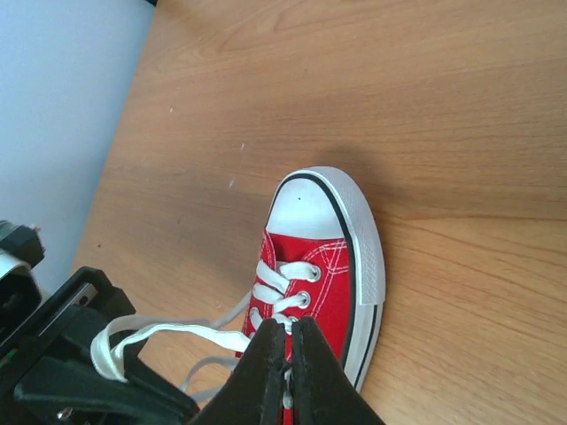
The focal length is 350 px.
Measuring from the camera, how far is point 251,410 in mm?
53

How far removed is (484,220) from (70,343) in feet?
0.749

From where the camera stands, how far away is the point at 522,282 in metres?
0.169

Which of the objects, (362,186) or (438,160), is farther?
(362,186)

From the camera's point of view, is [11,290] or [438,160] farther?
[438,160]

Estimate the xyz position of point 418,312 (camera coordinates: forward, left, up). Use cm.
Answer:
(20.0, -7.8, -5.8)

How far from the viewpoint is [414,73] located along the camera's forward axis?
239 millimetres

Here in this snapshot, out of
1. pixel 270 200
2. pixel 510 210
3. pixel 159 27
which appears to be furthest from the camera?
pixel 159 27

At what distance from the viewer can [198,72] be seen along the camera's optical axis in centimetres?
47.4

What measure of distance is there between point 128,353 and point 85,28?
0.694 m

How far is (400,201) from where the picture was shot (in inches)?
8.83

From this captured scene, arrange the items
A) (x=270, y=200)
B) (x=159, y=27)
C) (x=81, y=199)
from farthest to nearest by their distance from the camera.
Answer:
(x=81, y=199) → (x=159, y=27) → (x=270, y=200)

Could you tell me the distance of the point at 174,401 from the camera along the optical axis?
16.7 cm

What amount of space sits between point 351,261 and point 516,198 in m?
0.092

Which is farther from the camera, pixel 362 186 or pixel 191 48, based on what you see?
pixel 191 48

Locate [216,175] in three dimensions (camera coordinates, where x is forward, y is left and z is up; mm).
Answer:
(379, 74, 39)

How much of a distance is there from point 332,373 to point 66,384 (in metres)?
0.159

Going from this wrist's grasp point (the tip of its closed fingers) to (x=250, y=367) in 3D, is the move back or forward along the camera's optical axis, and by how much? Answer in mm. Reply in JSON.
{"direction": "back", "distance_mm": 32}

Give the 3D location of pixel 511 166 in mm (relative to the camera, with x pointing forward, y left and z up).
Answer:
(184, -122, 25)

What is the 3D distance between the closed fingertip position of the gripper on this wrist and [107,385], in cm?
12.1

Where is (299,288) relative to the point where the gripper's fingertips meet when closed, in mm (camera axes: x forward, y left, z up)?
(110, -8, -11)

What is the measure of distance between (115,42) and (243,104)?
475mm

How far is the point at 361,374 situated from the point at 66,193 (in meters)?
0.669

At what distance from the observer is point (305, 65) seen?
321mm

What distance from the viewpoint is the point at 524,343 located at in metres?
0.163

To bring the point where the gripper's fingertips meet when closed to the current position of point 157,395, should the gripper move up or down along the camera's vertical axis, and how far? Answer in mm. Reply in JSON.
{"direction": "down", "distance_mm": 56}

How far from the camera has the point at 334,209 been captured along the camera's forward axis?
0.679ft
